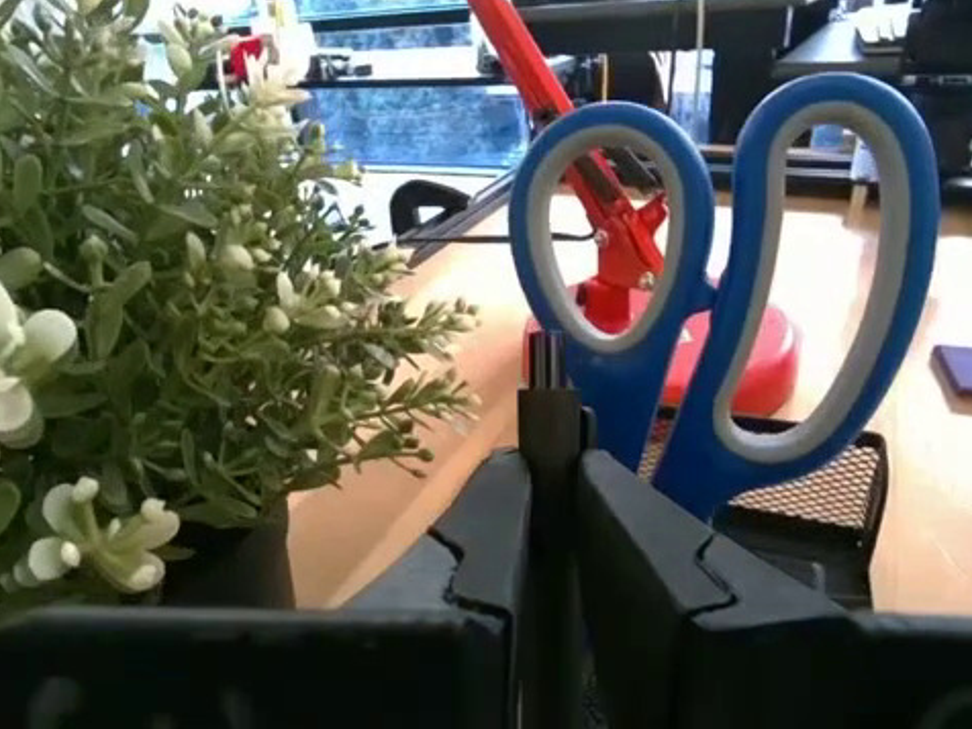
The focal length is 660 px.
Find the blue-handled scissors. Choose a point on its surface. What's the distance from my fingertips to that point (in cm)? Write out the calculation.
Where the fingertips would meet: pixel (551, 483), depth: about 11.0 cm
Blue-handled scissors: pixel (721, 460), depth: about 12.5 cm
Ahead = object depth - fingertip depth = 12.5 - 11.0 = 1.5 cm
Right of the fingertips: about 3.4 cm
Down from the fingertips: about -0.2 cm
Straight-line distance = sqrt(ahead^2 + right^2 + down^2) = sqrt(1.5^2 + 3.4^2 + (-0.2)^2) = 3.7 cm
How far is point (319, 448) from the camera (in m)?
0.142
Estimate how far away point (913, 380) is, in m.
0.341
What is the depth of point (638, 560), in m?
0.073
